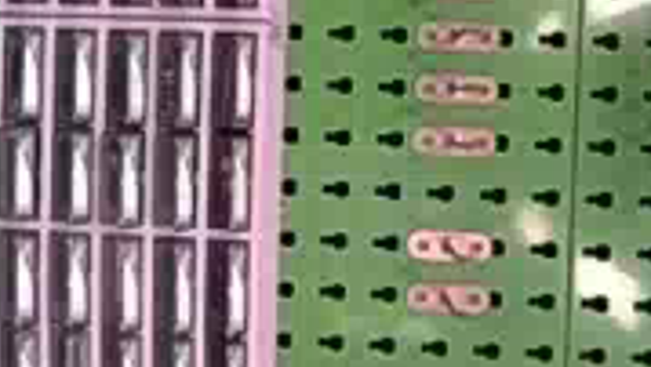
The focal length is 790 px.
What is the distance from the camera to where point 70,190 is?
0.615 meters

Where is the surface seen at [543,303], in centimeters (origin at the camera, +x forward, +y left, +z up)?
(76.4, -20.7, -11.3)

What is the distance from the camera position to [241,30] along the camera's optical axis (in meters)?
0.599

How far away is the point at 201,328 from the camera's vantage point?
61.6cm

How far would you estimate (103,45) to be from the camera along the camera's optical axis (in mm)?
605

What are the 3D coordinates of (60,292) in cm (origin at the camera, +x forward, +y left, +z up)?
(62.5, 21.0, -8.6)

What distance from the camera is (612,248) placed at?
75.4 centimetres

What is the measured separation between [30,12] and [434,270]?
0.430 m

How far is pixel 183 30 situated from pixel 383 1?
22.4cm

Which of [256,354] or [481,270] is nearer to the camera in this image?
[256,354]

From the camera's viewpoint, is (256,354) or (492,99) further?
(492,99)

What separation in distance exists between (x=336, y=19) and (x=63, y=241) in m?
0.322

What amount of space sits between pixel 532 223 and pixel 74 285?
1.371ft

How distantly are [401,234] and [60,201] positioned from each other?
319 mm

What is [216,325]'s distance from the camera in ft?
2.038

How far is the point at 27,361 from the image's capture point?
62.7 centimetres

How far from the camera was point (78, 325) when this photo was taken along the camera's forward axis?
0.625 metres

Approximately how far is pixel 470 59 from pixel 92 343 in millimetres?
419

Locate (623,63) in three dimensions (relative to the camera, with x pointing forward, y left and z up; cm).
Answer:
(73.7, -28.0, 11.4)

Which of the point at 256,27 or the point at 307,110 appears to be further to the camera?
the point at 307,110

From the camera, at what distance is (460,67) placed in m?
0.743
